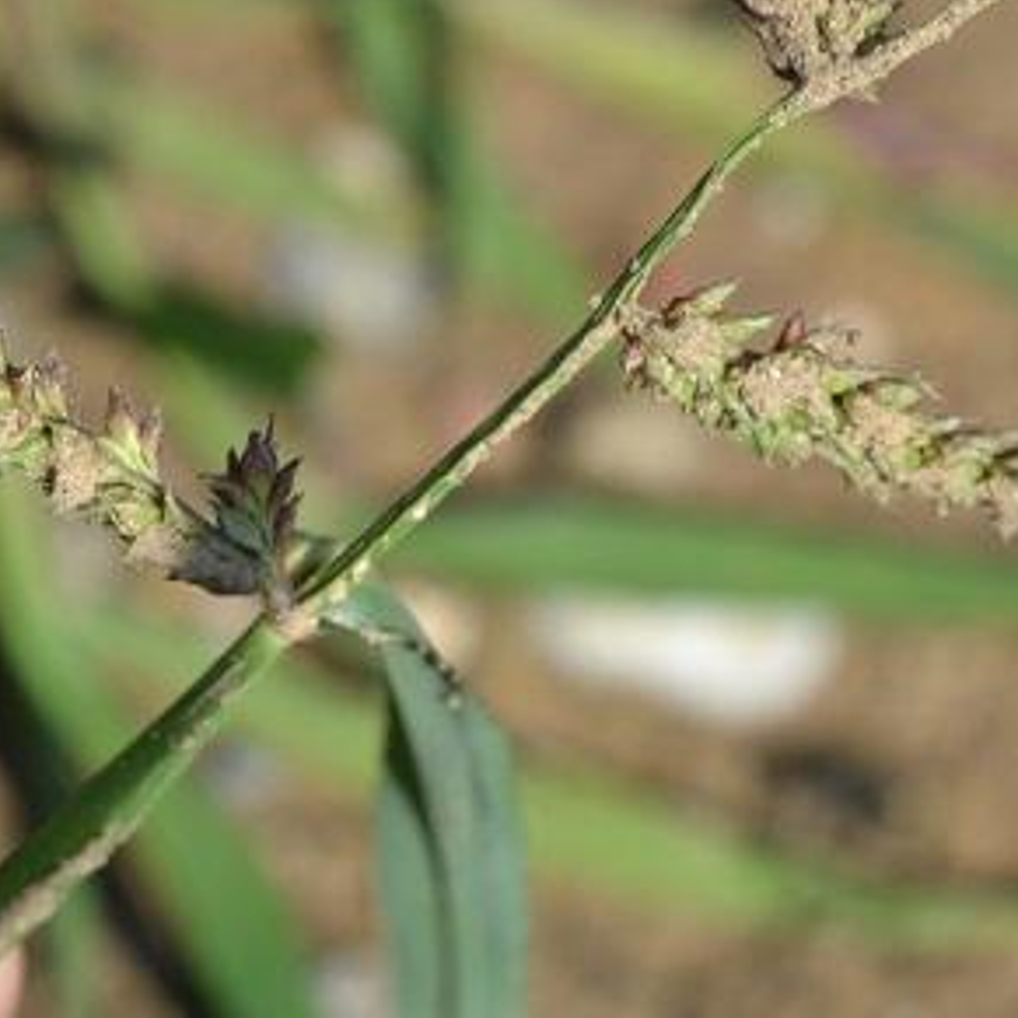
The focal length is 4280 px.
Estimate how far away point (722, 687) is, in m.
0.305
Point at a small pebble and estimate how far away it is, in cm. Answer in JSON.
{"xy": [694, 655], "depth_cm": 30.5}
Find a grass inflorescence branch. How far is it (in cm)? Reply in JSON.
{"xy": [683, 344], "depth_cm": 15.3}
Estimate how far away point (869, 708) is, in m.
0.306
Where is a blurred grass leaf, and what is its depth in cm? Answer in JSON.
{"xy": [753, 872], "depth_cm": 28.5}
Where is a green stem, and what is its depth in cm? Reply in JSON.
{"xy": [418, 502], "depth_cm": 15.6}
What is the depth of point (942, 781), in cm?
30.2
